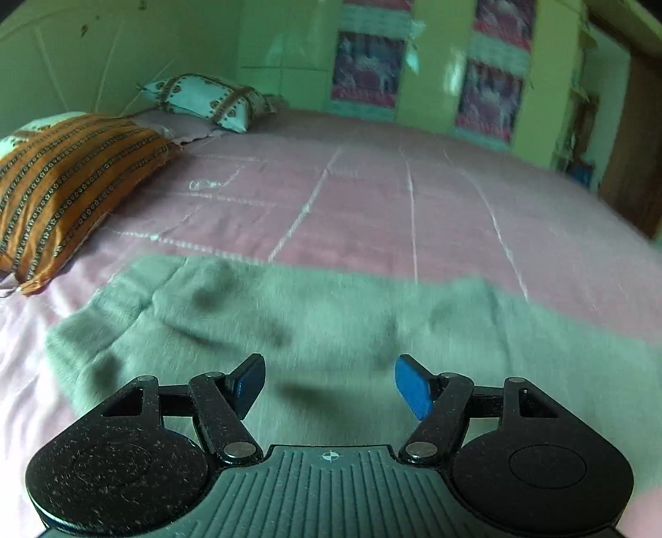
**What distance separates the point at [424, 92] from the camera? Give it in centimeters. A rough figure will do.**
Approx. 147 centimeters

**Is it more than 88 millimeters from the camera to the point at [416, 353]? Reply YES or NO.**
YES

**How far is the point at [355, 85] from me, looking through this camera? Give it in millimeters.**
Approx. 1500 millimeters

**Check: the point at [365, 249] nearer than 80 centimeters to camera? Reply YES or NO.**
YES

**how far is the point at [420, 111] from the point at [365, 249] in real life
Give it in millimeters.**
Approx. 1624 millimeters

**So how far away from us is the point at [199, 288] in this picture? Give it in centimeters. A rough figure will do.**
Approx. 22 centimeters

